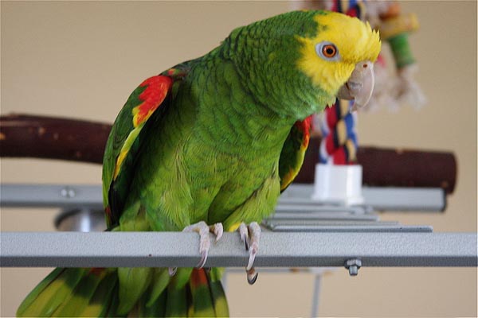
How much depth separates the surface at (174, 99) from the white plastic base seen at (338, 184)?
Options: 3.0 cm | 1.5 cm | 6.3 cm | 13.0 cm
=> 13.0 cm
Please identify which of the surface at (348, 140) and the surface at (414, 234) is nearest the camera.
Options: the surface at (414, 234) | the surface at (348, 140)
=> the surface at (414, 234)
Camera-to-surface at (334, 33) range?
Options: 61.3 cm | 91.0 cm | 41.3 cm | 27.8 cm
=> 61.3 cm
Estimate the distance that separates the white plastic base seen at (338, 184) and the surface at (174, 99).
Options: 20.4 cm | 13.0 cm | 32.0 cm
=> 20.4 cm
